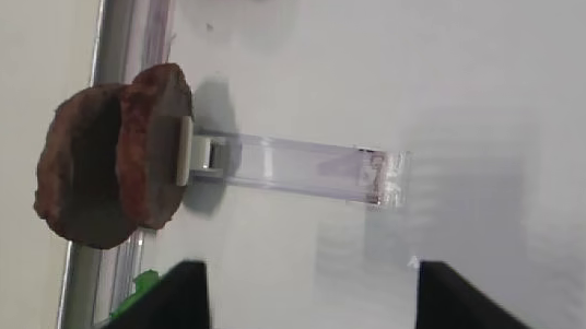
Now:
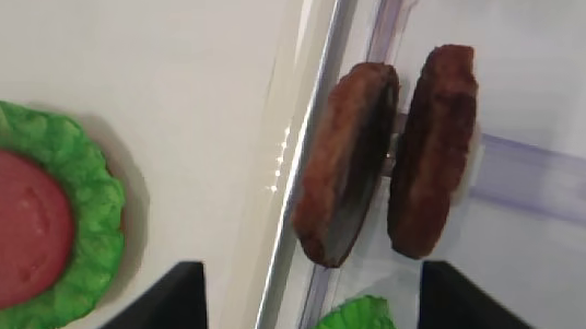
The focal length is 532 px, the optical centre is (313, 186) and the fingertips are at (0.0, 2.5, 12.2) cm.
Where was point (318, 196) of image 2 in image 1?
[46, 181]
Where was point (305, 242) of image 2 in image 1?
[47, 219]
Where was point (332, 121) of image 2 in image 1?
[52, 125]
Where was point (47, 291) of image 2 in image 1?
out of view
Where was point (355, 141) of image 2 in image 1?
[71, 139]
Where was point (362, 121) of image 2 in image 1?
[78, 124]
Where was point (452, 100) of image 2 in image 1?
[132, 98]
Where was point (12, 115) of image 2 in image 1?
out of view
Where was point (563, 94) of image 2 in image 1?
[295, 97]
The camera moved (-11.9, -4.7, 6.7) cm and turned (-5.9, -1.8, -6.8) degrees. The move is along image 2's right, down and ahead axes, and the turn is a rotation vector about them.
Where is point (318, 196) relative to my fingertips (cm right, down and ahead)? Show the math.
In image 1: (46, 181)
Lens distortion: small
With the camera's turn undone = (46, 181) rotated by (5.9, 1.8, 6.8) degrees = (70, 96)
Parallax in x = 70 - 318 = -248 px
Pixels from centre = 70 - 313 = -243 px
Depth = (focal length * move right - pixels from centre * move ahead) / parallax = (532 * (-11.9) - (-243) * 6.7) / (-248) = (-6330.8 - (-1628.1)) / (-248) = -4702.7 / (-248) = 19.0 cm
Right of the camera = (x - centre x) * depth / focal length = (318 - 313) * 19.0 / 532 = 0.2 cm
Down from the camera = (y - centre y) * depth / focal length = (196 - 186) * 19.0 / 532 = 0.4 cm
Offset = (right, down, depth) - fingertips = (0.2, 0.4, 19.0) - (0.0, 2.5, 12.2) = (0.2, -2.1, 6.8) cm
Would the fingertips close on that exact spot? no
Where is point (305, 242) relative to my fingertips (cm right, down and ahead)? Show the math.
In image 1: (47, 219)
Lens distortion: small
With the camera's turn undone = (47, 219) rotated by (5.9, 1.8, 6.8) degrees = (68, 134)
Parallax in x = 68 - 305 = -237 px
Pixels from centre = 68 - 313 = -245 px
Depth = (focal length * move right - pixels from centre * move ahead) / parallax = (532 * (-11.9) - (-245) * 6.7) / (-237) = (-6330.8 - (-1641.5)) / (-237) = -4689.3 / (-237) = 19.8 cm
Right of the camera = (x - centre x) * depth / focal length = (305 - 313) * 19.8 / 532 = -0.3 cm
Down from the camera = (y - centre y) * depth / focal length = (242 - 186) * 19.8 / 532 = 2.1 cm
Offset = (right, down, depth) - fingertips = (-0.3, 2.1, 19.8) - (0.0, 2.5, 12.2) = (-0.3, -0.4, 7.6) cm
Would the fingertips close on that exact spot? no
